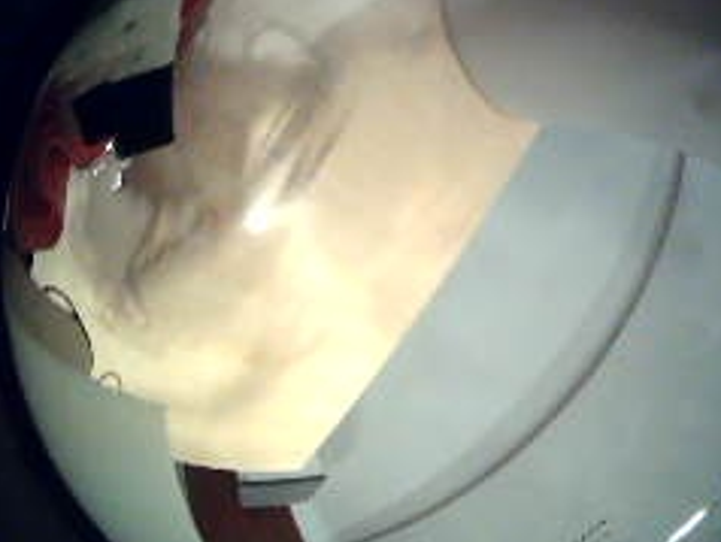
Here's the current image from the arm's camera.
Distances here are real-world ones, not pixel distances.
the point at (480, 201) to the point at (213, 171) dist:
203 mm
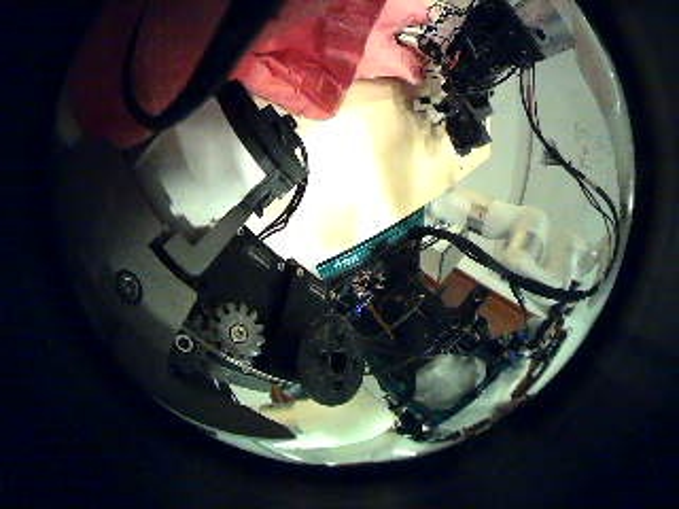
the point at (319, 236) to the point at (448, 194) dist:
346 mm
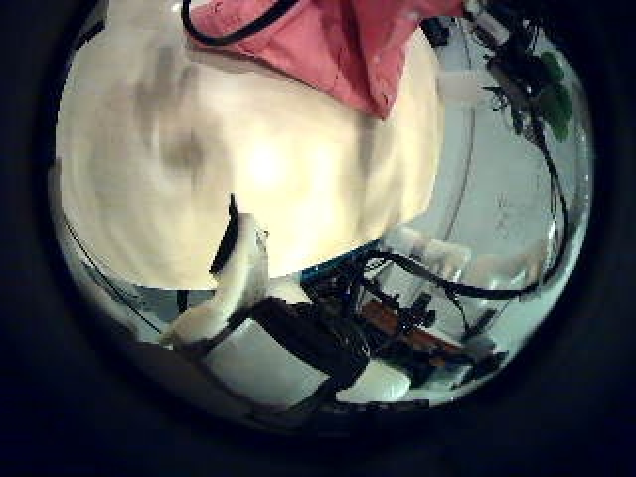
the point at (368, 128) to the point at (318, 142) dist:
113 mm
